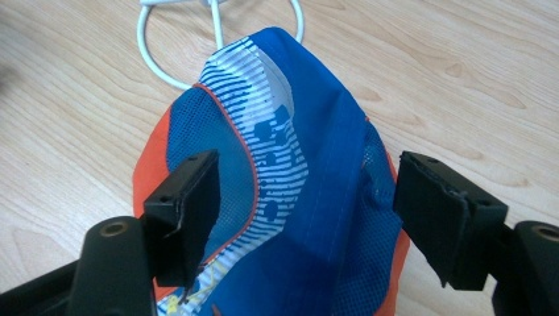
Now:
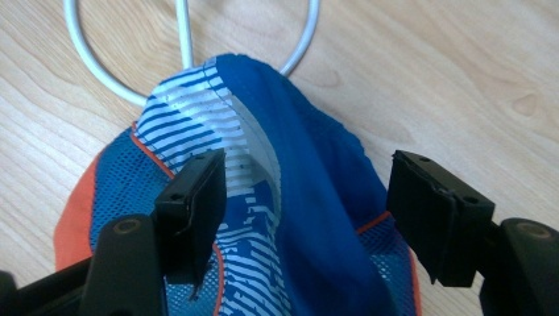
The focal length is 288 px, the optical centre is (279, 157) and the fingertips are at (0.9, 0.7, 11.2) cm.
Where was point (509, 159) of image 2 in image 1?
[451, 105]
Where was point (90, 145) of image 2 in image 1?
[153, 120]
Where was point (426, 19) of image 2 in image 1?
[376, 25]
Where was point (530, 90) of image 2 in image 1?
[455, 61]
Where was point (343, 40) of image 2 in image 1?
[322, 42]
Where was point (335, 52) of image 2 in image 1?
[318, 49]
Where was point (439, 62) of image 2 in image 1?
[390, 49]
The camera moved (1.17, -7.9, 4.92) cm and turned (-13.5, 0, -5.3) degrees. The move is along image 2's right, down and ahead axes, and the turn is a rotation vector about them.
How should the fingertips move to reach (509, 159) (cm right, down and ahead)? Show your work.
Match in image 1: (451, 105)
Lens distortion: small
With the camera's turn undone = (451, 105) rotated by (13.5, 0, 5.3) degrees = (470, 48)
Shift in y = 48 - 159 = -111 px
Pixels from centre = 48 - 157 = -109 px
Depth = (focal length * move down - pixels from centre * move ahead) / shift = (288 * (-7.9) - (-109) * 4.92) / (-111) = (-2275.2 - (-536.28)) / (-111) = -1738.92 / (-111) = 15.7 cm
Right of the camera ≈ 12.7 cm
Down from the camera ≈ 0.1 cm
Offset = (right, down, depth) - fingertips = (12.7, 0.1, 15.7) - (0.9, 0.7, 11.2) = (11.8, -0.6, 4.5) cm
Would closing now pinch that exact spot? no
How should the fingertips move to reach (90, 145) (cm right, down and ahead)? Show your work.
Match in image 1: (153, 120)
Lens distortion: small
With the camera's turn undone = (153, 120) rotated by (13.5, 0, 5.3) degrees = (152, 35)
Shift in y = 35 - 145 = -110 px
Pixels from centre = 35 - 157 = -122 px
Depth = (focal length * move down - pixels from centre * move ahead) / shift = (288 * (-7.9) - (-122) * 4.92) / (-110) = (-2275.2 - (-600.24)) / (-110) = -1674.96 / (-110) = 15.2 cm
Right of the camera = (x - centre x) * depth / focal length = (90 - 279) * 15.2 / 288 = -10.0 cm
Down from the camera = (y - centre y) * depth / focal length = (145 - 157) * 15.2 / 288 = -0.6 cm
Offset = (right, down, depth) - fingertips = (-10.0, -0.6, 15.2) - (0.9, 0.7, 11.2) = (-10.9, -1.3, 4.0) cm
Would closing now pinch that exact spot? no
